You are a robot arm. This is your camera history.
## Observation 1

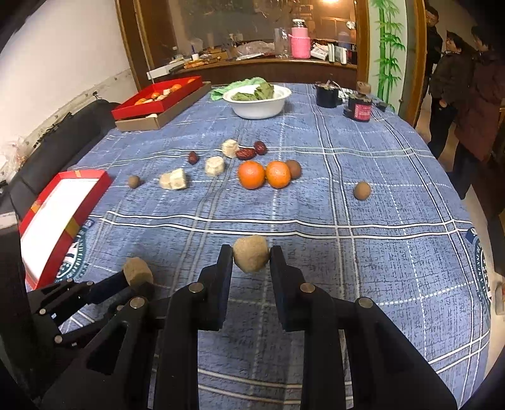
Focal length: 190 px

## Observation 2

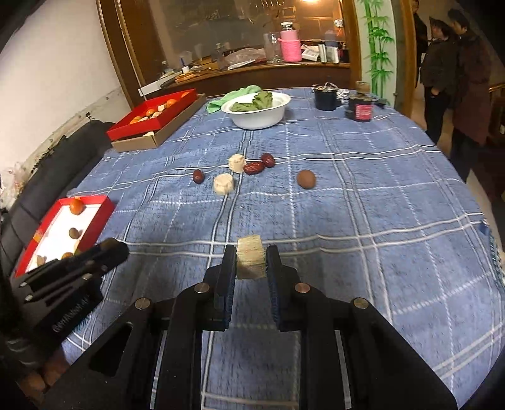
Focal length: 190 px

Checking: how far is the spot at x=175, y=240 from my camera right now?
8.8 inches
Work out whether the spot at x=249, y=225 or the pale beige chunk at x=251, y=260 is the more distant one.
The spot at x=249, y=225
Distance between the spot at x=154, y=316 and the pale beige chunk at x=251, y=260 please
2.5 inches
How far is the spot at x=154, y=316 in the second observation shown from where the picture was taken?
2.4 inches
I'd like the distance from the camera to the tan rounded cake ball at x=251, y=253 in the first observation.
4.5 inches
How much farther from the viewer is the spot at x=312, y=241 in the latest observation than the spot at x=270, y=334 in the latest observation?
2.2 inches
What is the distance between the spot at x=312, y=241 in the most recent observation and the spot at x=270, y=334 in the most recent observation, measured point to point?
4.0 inches
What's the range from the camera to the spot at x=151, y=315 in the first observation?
2.4 inches
